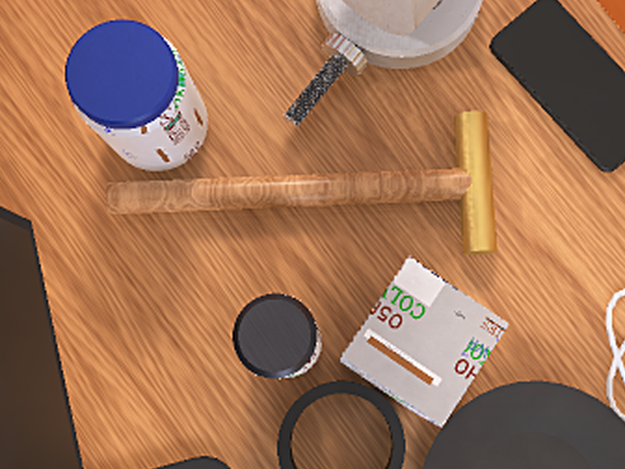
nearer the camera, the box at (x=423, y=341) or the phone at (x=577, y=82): the box
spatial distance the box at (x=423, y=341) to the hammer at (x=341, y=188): 22.1 centimetres
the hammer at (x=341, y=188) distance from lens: 67.1 centimetres
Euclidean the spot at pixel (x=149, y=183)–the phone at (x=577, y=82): 34.9 centimetres
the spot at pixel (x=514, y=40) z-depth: 70.3 centimetres
